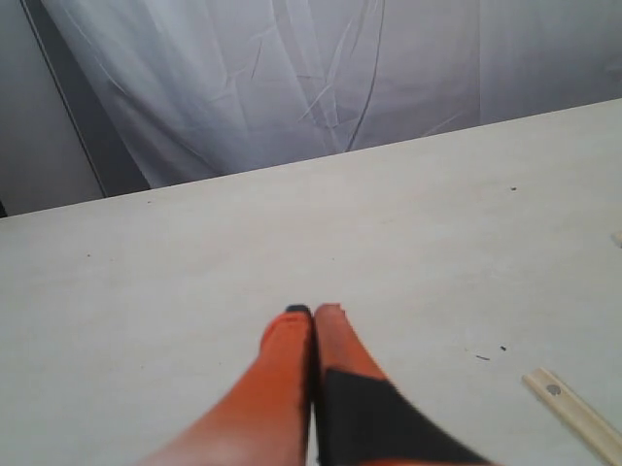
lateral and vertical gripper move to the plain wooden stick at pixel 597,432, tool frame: right: 16.4 centimetres; down: 14.5 centimetres
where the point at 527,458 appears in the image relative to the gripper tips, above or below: below
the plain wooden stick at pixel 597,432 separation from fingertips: 24.7 centimetres
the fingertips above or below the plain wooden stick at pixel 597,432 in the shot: above
